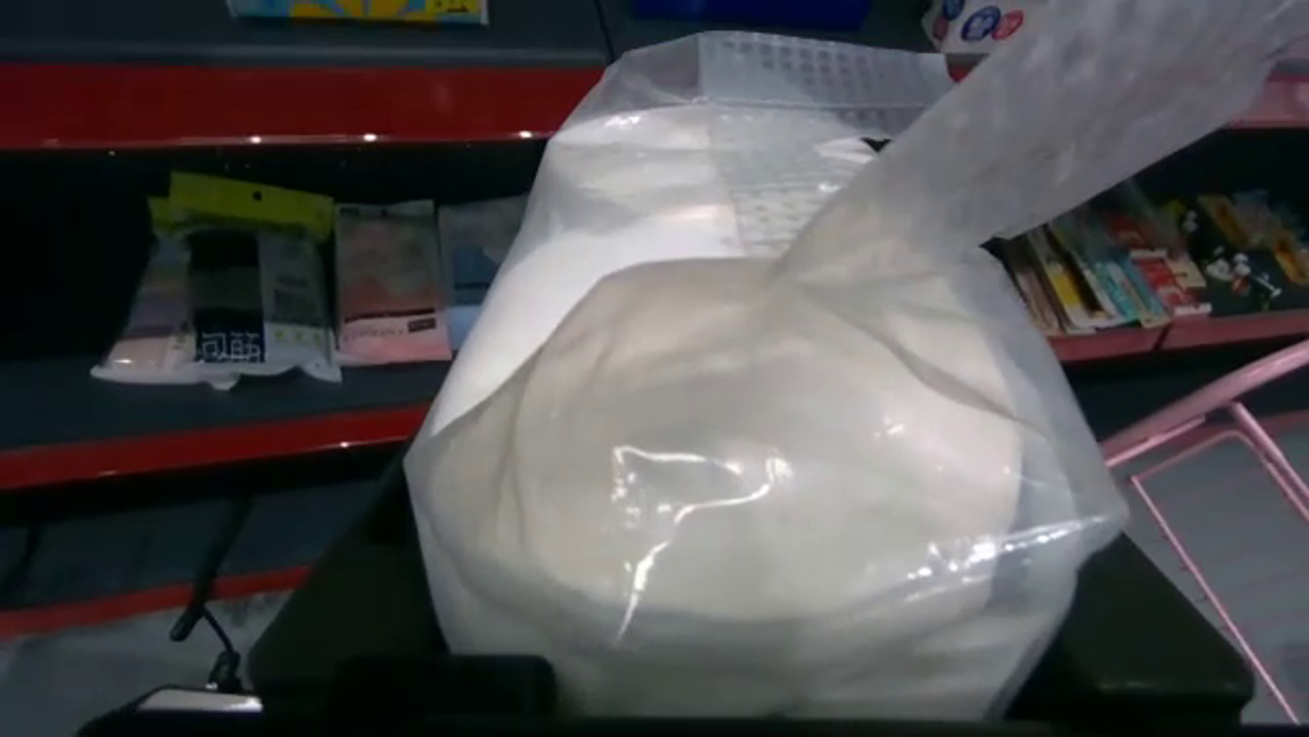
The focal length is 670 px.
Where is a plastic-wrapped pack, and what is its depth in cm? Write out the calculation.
Location: (393, 330)
Edge pixels: (338, 285), (445, 280)
Size in the image = √((445 − 338)² + (285 − 280)²) = 107 px
Actual size ≈ 11.2 cm
Distance = focal length × actual size ÷ size in the image = 670 × 11.2 ÷ 107 = 70.1 cm
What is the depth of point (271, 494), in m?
1.006
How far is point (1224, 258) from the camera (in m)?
1.122
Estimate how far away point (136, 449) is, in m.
0.662
